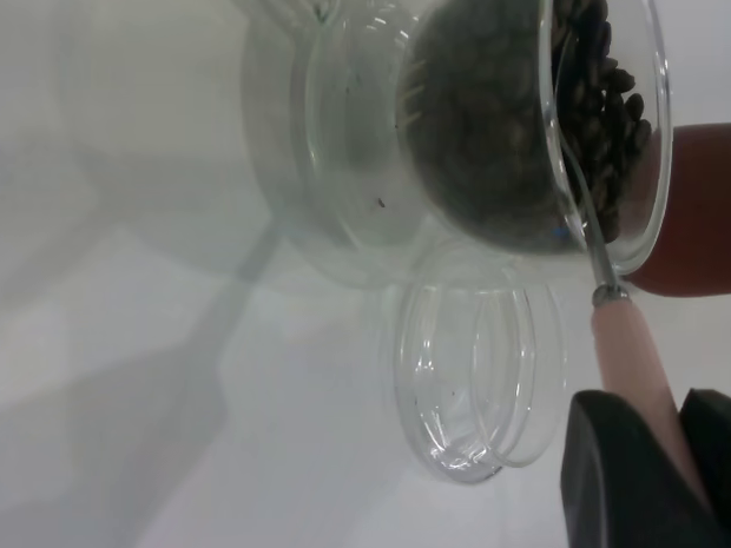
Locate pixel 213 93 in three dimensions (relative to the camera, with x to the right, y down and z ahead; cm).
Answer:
(-3.8, -4.5, 18.3)

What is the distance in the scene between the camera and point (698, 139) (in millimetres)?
371

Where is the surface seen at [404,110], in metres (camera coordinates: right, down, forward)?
(0.011, -0.046, 0.204)

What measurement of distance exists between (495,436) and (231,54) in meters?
0.182

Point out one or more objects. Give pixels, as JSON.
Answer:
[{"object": "pink handle", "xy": [632, 368]}]

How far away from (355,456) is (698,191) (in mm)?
237

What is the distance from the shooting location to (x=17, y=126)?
0.472ft

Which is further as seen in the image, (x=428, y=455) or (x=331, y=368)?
(x=428, y=455)

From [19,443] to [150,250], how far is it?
1.94 inches

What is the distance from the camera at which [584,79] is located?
184 millimetres

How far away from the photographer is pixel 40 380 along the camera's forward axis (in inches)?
5.74

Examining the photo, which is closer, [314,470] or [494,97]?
[494,97]

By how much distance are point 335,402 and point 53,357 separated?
89mm

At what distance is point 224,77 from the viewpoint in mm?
186

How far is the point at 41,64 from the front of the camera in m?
0.148

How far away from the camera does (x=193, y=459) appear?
0.572 feet

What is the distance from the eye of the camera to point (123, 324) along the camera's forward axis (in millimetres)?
160

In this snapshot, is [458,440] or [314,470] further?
[458,440]
